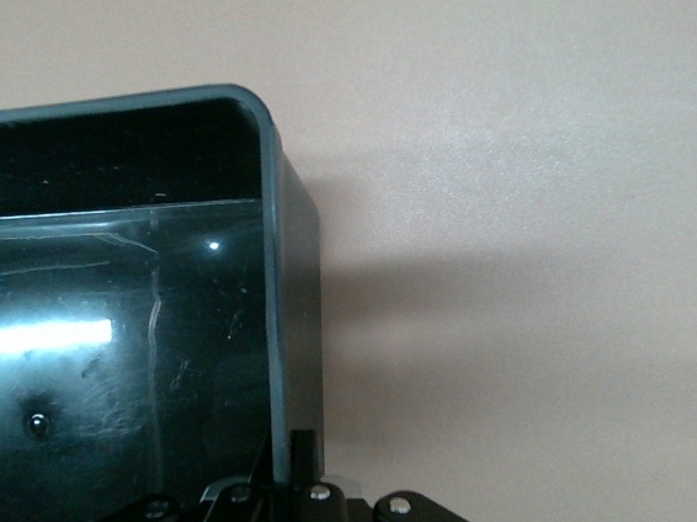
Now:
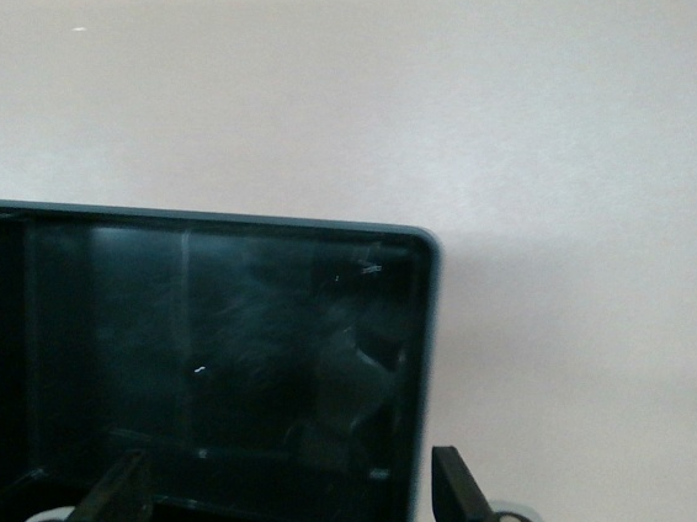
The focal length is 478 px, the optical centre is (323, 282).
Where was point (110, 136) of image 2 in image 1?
hidden
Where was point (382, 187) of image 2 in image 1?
[332, 131]
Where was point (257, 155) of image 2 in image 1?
hidden
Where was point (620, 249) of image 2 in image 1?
[669, 165]
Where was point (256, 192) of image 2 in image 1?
hidden
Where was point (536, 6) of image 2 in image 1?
out of view
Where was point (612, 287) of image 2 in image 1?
[666, 220]
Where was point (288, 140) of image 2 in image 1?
hidden
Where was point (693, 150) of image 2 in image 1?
out of view
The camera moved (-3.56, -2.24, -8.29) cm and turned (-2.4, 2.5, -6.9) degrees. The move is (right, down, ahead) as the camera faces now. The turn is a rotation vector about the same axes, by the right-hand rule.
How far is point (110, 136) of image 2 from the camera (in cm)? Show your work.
Match in image 1: hidden, so can't triangulate
Depth by eye ≈ 35.2 cm
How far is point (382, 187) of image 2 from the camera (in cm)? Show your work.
Match in image 1: (332, 131)
Lens distortion: small
With the camera's turn undone = (332, 131) rotated by (2.4, -2.5, 6.9) degrees = (331, 110)
Parallax in y = 110 - 187 = -77 px
Pixels from centre = 110 - 282 = -172 px
Depth = (focal length · move down - pixels from centre · move ahead) / parallax = (478 · (-2.24) - (-172) · (-8.29)) / (-77) = (-1070.72 - 1425.88) / (-77) = -2496.6 / (-77) = 32.4 cm
